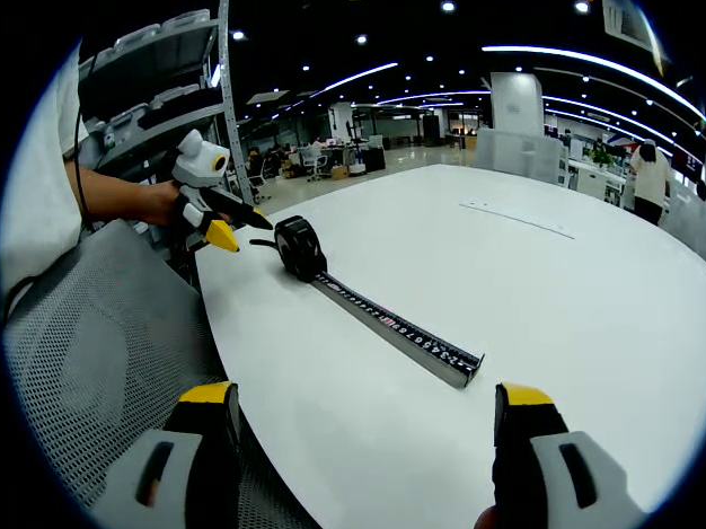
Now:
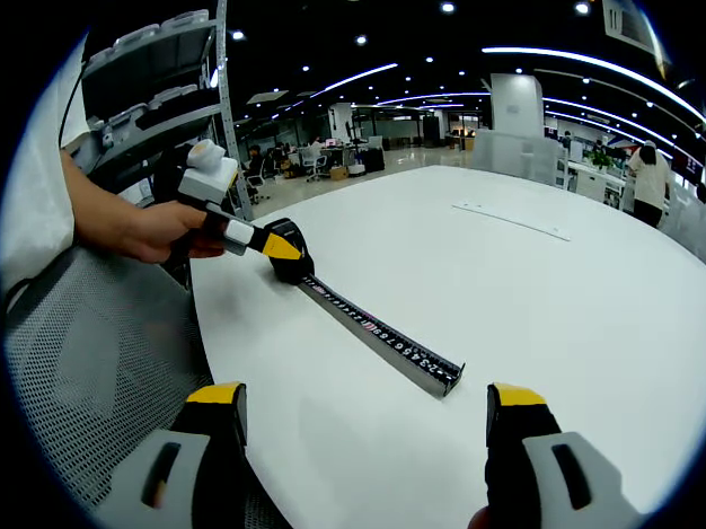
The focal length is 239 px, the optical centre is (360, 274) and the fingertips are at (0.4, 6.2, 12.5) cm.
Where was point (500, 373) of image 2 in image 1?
[515, 364]
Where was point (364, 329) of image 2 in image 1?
[383, 325]
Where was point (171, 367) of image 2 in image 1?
[183, 368]
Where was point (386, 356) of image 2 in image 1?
[405, 350]
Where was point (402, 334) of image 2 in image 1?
[420, 328]
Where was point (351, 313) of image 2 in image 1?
[368, 309]
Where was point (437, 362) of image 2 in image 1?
[456, 354]
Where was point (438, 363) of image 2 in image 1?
[458, 355]
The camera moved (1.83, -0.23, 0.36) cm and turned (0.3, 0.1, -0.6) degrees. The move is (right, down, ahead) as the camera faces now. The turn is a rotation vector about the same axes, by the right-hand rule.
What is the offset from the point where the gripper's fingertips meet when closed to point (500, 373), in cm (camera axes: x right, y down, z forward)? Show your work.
Match in image 1: (515, 364)
Lens distortion: too large to triangulate
Depth ≈ 17.8 cm
Right of the camera ≈ 12.8 cm
Down from the camera ≈ 9.1 cm
Offset = (right, down, depth) - fingertips = (12.8, 9.1, 17.8) - (0.4, 6.2, 12.5) = (12.4, 2.9, 5.3) cm
If I closed now, would that point be between the fingertips? no
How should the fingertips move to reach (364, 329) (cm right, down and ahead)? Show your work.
Match in image 1: (383, 325)
Lens distortion: small
Without the rotation = (383, 325) rotated by (-0.3, -0.1, 0.6) degrees = (382, 327)
Disparity in x = 382 - 364 = 18 px
Pixels from centre = 382 - 360 = 22 px
Depth = (focal length * move right - pixels from centre * move ahead) / disparity = (239 * 1.83 - 22 * 0.36) / 18 = (437.37 - 7.92) / 18 = 429.45 / 18 = 23.9 cm
Right of the camera ≈ 0.5 cm
Down from the camera ≈ 5.6 cm
Offset = (right, down, depth) - fingertips = (0.5, 5.6, 23.9) - (0.4, 6.2, 12.5) = (0.1, -0.6, 11.4) cm
If I closed now, would that point be between the fingertips? no
